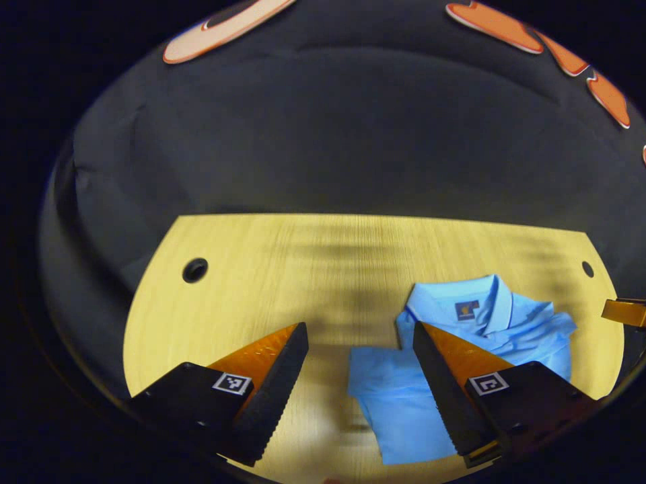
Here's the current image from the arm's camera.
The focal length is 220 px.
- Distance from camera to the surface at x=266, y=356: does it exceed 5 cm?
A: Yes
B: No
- A
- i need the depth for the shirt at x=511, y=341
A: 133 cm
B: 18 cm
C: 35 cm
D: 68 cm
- B
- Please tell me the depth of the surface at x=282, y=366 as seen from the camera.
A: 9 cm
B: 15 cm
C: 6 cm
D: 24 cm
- A
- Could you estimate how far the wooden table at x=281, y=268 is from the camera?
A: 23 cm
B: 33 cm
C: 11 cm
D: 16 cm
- B
